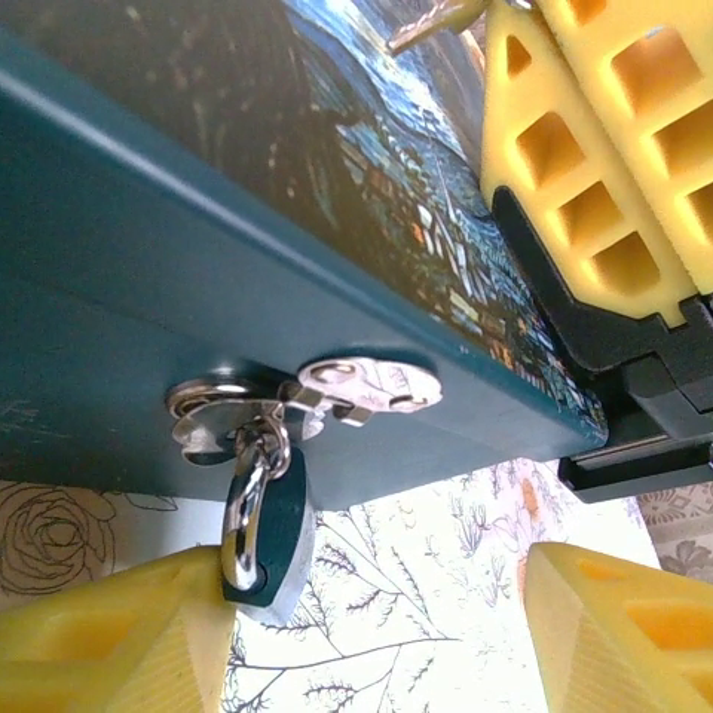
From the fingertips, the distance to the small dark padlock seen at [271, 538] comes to 20 mm.
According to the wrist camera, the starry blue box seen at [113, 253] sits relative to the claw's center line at 59 mm up.
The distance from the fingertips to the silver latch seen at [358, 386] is 39 mm.
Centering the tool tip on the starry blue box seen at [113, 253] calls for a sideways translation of 22 mm to the left.
